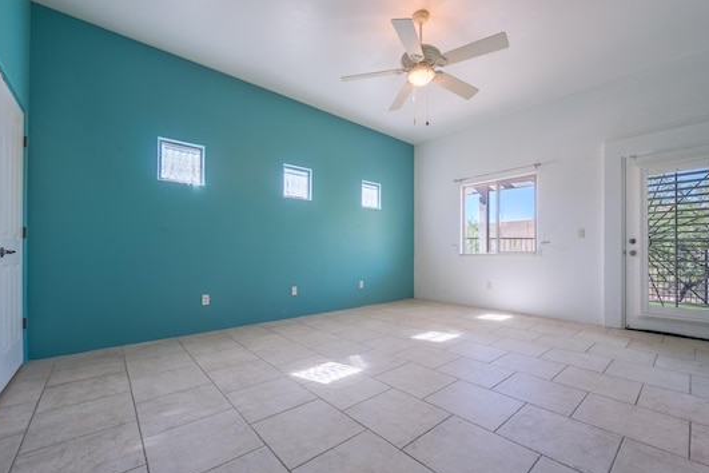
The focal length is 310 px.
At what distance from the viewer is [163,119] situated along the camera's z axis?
3566 millimetres

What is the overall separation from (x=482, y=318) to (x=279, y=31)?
14.1 feet

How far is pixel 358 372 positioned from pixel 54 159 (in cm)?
338

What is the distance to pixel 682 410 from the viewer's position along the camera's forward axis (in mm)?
1797

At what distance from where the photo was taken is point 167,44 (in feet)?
11.4

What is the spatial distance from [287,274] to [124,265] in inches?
72.1

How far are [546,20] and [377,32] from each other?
5.15ft

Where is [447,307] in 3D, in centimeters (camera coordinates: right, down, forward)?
(161, 121, 513)

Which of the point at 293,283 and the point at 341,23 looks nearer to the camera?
the point at 341,23

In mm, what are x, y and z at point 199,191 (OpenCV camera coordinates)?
(-1811, -526, 3777)

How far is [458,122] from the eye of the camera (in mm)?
5121

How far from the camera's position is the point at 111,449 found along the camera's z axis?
1.63m

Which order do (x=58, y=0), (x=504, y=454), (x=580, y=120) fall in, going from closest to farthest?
(x=504, y=454) < (x=58, y=0) < (x=580, y=120)

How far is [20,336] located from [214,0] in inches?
129

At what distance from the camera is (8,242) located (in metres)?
2.41

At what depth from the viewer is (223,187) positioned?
12.9 feet

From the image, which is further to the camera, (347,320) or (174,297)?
(347,320)

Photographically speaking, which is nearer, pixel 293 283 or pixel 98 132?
pixel 98 132

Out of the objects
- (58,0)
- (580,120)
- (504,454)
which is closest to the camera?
(504,454)

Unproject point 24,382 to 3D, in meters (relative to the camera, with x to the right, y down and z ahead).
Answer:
(-2.43, 1.09, 2.43)

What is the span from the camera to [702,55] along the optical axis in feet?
10.3

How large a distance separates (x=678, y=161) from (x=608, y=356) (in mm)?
2443

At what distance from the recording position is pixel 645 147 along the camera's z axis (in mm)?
3512
